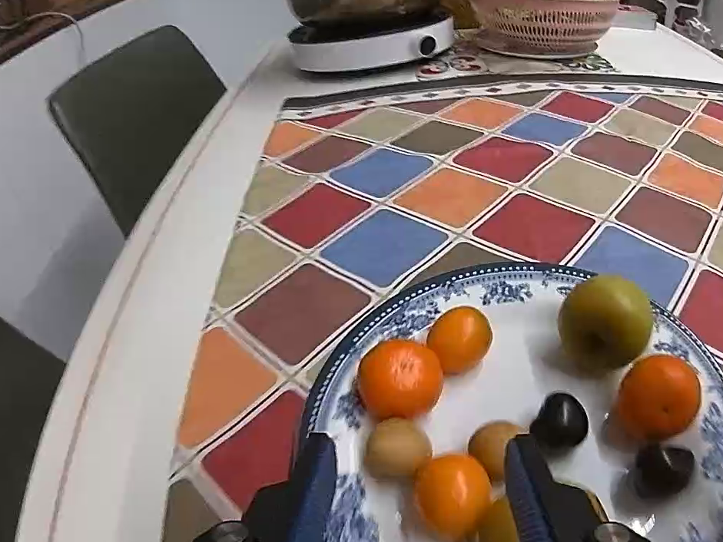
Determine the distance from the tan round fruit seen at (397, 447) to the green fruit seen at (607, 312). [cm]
11.3 cm

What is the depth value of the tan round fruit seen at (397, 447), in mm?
198 mm

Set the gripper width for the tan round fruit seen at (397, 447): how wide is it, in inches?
1.1 in

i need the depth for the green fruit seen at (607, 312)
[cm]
20.7 cm

